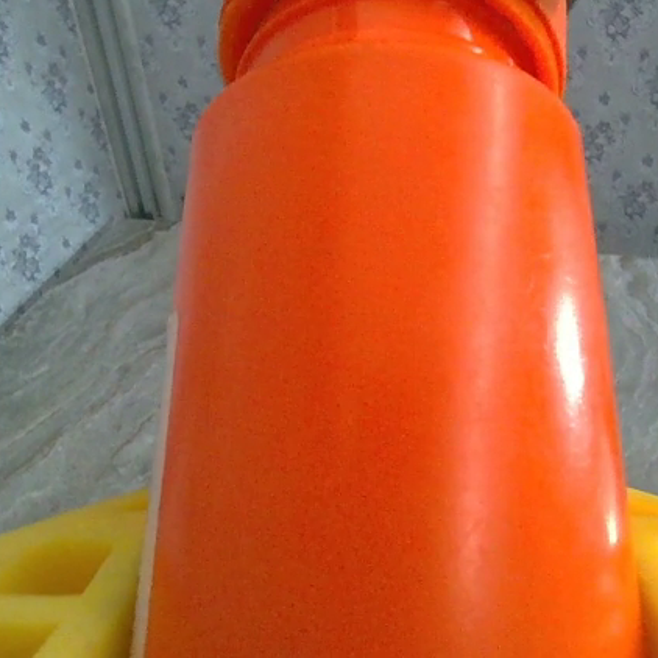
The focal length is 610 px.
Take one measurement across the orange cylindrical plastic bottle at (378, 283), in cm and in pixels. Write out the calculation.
Actual size ~ 4.6 cm
Opposite edges: (178, 283), (599, 283)
Size in the image = 599 - 178 = 421 px
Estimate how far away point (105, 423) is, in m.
0.460
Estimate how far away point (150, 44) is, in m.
0.672
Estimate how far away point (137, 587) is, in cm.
6.1
